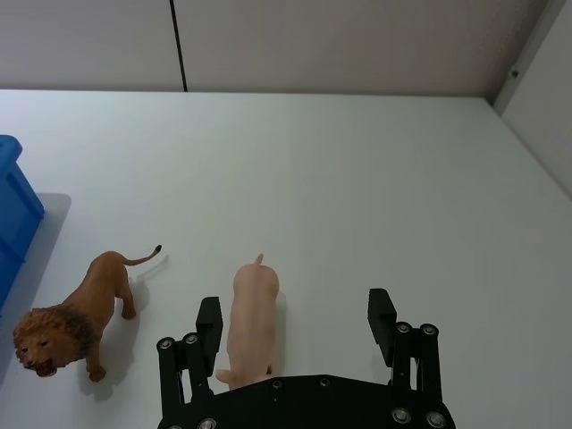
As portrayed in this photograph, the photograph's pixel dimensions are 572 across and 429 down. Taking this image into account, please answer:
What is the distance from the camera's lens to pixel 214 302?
0.537ft

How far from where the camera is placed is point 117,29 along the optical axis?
41.6 cm

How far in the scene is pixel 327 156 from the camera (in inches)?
15.35

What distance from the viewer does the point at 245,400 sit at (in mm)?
108

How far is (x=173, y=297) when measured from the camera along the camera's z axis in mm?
266

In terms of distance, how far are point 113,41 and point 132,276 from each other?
0.31 meters

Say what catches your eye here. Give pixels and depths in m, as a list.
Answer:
- pig (251,323): 0.209 m
- lion (71,326): 0.184 m

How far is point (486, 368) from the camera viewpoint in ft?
0.78

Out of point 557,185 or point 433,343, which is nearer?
point 433,343

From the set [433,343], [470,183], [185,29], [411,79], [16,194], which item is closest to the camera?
[433,343]

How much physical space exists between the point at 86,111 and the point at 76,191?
0.469 ft

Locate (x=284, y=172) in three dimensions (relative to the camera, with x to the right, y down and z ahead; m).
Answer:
(0.001, -0.045, 0.369)

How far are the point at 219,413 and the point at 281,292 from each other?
0.557ft

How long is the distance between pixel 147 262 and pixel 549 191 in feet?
1.31

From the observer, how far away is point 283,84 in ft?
1.58

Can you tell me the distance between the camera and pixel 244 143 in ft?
1.31

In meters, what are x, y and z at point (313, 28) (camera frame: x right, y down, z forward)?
(0.036, -0.230, 0.430)

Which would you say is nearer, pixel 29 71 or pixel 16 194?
pixel 16 194
